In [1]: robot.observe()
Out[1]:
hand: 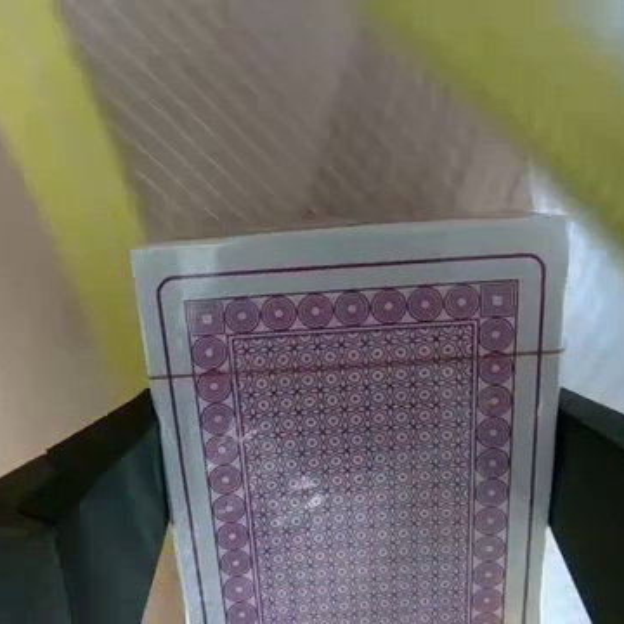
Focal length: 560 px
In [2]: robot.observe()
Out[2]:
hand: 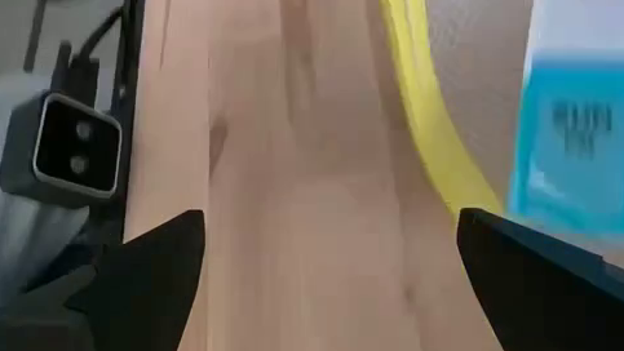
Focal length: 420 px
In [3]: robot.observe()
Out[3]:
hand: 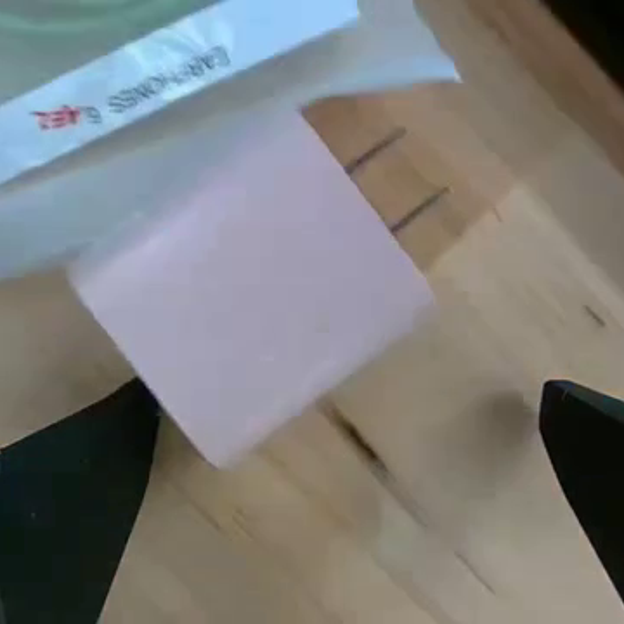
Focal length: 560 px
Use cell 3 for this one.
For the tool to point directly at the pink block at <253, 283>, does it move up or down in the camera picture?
Camera frame says up.
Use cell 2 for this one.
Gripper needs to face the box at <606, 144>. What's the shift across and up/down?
The offset is 6.4 centimeters to the right and 2.4 centimeters up.
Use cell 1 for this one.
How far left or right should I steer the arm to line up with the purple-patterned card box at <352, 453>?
It comes to 0.3 centimeters to the left.
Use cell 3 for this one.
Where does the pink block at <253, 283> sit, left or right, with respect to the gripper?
Left, as far as I can tell.
